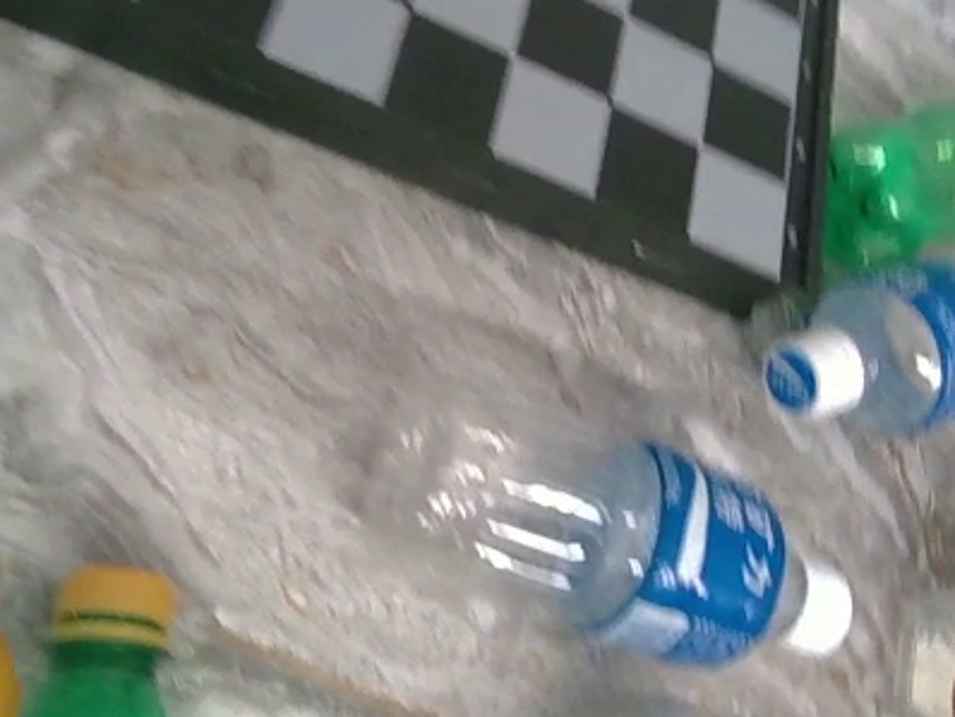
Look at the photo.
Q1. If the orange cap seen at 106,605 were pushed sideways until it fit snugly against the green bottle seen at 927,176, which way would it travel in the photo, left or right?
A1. right

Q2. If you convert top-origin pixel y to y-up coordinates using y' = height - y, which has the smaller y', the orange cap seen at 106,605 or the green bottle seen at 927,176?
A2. the orange cap

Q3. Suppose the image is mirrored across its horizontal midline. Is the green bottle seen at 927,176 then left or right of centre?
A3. right

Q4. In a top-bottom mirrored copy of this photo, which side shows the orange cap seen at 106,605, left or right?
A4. left

